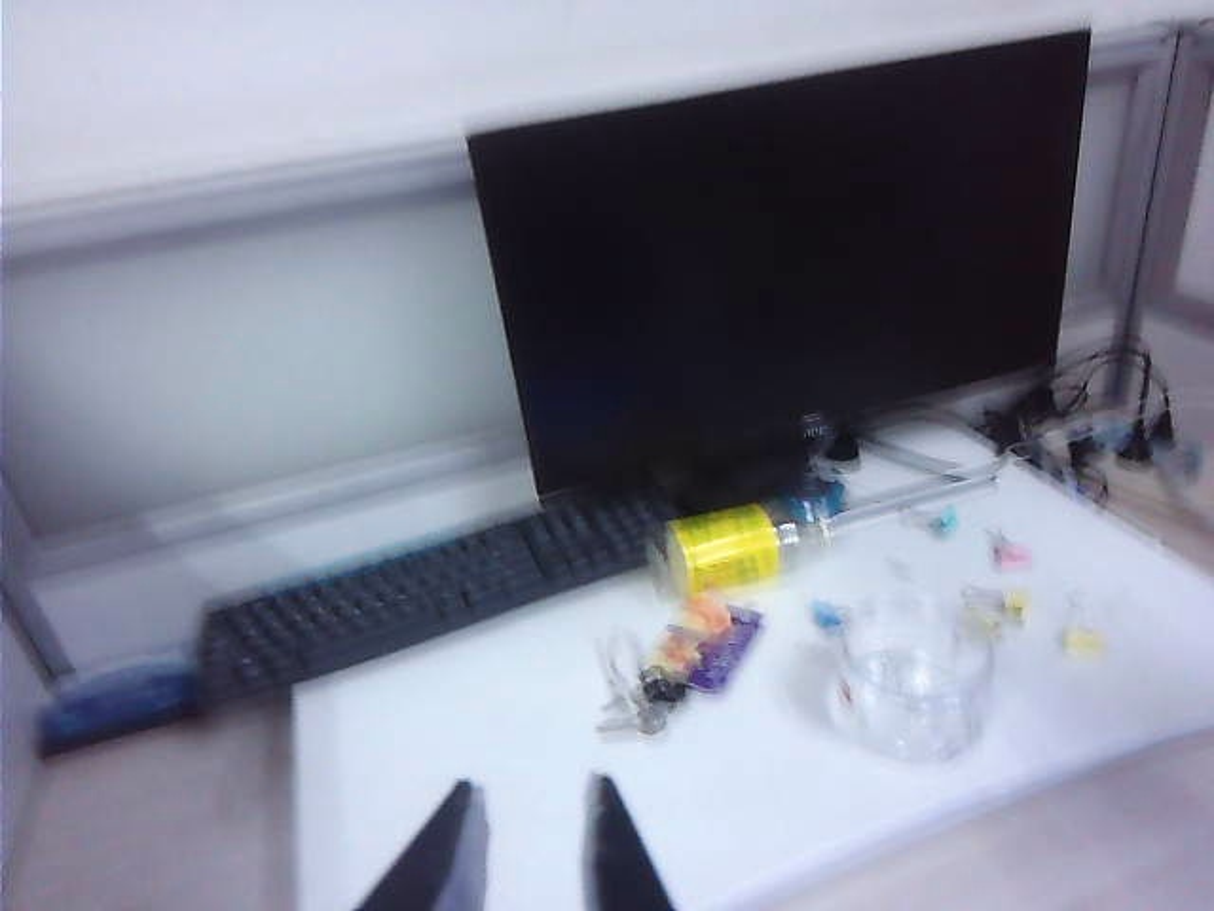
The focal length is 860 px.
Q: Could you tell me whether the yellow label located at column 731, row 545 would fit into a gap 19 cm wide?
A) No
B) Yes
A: B)
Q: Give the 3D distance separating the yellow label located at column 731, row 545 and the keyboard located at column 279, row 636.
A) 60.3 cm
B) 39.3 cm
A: B)
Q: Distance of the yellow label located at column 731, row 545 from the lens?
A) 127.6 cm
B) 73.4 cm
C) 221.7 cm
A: B)
